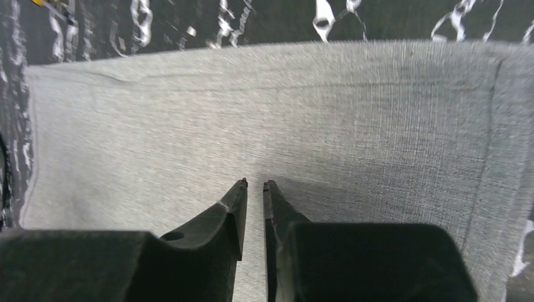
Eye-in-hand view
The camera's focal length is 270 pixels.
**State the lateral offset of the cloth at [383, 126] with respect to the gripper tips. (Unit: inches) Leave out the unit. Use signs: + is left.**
-2.4

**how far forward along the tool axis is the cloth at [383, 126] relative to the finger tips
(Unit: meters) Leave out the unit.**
0.006

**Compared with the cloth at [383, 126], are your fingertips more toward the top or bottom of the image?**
bottom

